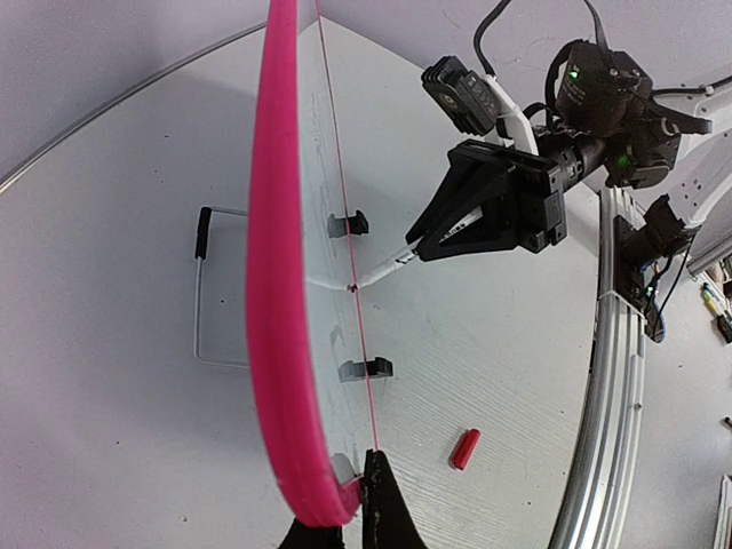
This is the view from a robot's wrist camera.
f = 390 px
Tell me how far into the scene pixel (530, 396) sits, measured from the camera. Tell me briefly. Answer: Around 38.8cm.
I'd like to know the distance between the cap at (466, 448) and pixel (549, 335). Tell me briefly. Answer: Just about 19.6cm.
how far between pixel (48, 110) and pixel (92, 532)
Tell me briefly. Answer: Looks like 44.4cm.
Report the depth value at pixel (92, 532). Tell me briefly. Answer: Roughly 20.3cm.
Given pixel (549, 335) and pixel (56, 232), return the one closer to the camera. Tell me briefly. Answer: Pixel (56, 232) sits closer.
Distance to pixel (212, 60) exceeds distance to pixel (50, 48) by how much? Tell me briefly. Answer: 21.3cm farther.
